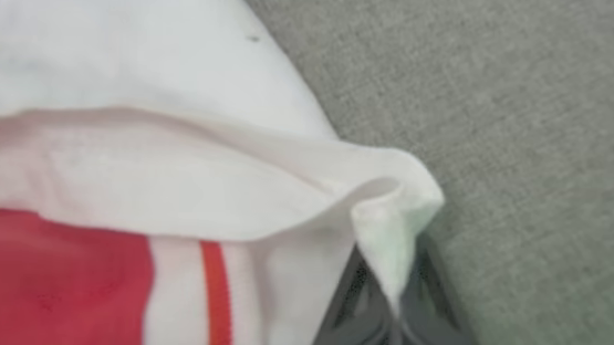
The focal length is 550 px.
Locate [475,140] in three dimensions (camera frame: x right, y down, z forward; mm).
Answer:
(37, -7, 115)

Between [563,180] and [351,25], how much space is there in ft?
0.215

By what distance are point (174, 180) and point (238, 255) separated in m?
0.023

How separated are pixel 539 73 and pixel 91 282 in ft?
0.347

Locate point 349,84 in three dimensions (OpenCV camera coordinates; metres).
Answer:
(0.010, -0.021, 0.130)

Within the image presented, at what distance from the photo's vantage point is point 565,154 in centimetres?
11.0

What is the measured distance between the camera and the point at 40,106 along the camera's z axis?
123mm

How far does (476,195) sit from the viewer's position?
10.9 cm

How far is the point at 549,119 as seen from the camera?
114 millimetres

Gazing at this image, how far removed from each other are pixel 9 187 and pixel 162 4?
0.054 metres

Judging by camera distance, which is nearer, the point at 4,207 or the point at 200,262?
the point at 200,262

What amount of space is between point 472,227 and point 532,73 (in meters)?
0.042

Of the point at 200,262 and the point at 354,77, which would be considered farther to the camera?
the point at 354,77

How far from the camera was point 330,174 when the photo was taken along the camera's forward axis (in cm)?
10.6

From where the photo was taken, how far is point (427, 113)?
0.121m

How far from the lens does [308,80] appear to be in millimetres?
135

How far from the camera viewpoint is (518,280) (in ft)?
0.327

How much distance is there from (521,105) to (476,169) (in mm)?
20

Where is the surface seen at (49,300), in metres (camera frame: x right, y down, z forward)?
(-0.049, 0.025, 0.110)

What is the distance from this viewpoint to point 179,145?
119mm
